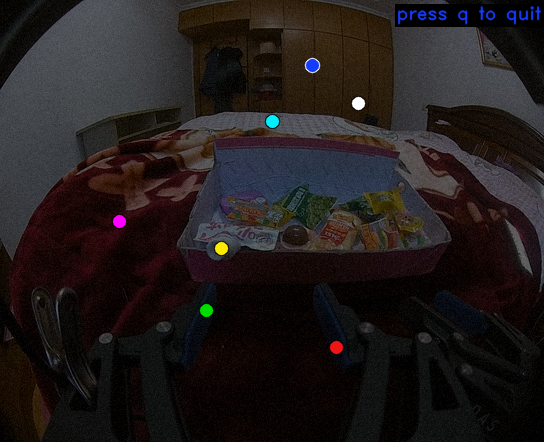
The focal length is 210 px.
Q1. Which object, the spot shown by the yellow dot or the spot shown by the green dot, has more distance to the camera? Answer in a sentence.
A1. Depth comparison of the spot shown by the yellow dot and the spot shown by the green dot: the farther is the spot shown by the yellow dot.

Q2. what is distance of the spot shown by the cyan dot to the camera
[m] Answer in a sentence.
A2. The range from the camera to the spot shown by the cyan dot is 0.868 m.

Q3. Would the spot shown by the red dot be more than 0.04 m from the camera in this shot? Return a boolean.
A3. True

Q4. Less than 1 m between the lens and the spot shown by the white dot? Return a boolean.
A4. False

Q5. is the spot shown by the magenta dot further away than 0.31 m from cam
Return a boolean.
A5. False

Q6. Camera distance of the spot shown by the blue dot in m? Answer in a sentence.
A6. From the viewpoint of this photo, the spot shown by the blue dot is 2.003 m away.

